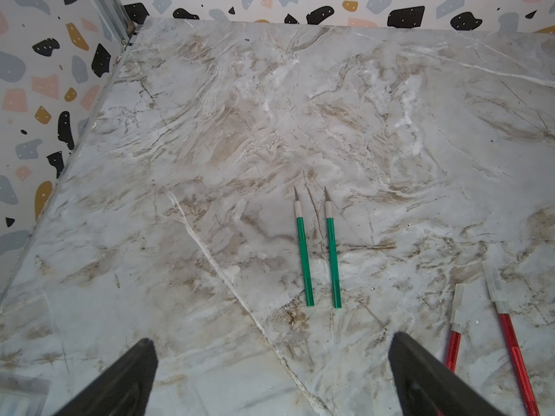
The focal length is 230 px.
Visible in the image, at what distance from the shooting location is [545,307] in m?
0.244

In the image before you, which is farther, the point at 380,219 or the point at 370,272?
the point at 380,219

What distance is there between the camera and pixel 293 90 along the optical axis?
14.47 inches

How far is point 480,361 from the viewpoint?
8.88 inches

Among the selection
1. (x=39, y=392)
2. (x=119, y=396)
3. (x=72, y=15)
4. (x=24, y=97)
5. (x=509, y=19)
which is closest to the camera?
(x=119, y=396)

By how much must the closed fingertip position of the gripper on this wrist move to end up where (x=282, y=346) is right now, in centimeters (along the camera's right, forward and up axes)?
(0.8, 13.9, -7.7)

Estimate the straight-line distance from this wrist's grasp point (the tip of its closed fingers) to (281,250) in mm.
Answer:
176

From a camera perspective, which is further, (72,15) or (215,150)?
(72,15)

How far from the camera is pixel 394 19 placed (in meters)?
0.428

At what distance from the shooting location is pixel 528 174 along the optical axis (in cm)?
30.4

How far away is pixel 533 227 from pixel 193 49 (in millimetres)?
537

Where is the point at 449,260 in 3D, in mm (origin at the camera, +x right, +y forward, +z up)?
(188, 263, -55)

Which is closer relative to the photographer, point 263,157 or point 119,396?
point 119,396

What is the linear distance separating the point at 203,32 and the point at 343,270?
1.473 feet

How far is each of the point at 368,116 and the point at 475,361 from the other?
0.954 feet

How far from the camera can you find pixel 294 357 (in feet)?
0.749

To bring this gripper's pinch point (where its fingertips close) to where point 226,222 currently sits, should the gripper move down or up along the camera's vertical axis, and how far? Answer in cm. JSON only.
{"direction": "up", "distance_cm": 3.6}

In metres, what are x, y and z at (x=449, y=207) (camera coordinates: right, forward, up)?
(0.205, 0.288, 0.000)

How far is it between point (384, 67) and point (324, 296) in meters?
0.345

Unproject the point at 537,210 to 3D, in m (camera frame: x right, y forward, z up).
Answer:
(0.303, 0.285, -0.002)

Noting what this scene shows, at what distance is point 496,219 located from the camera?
28.2 cm

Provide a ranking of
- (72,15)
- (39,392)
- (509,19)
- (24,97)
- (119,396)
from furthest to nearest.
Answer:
(509,19) → (72,15) → (24,97) → (39,392) → (119,396)

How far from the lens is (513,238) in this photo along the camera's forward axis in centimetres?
27.3

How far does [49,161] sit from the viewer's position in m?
0.355

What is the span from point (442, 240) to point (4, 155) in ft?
1.835

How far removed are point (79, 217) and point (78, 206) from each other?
0.053 feet

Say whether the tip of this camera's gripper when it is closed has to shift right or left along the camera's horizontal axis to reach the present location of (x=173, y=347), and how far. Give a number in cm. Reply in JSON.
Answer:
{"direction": "left", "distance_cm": 10.4}
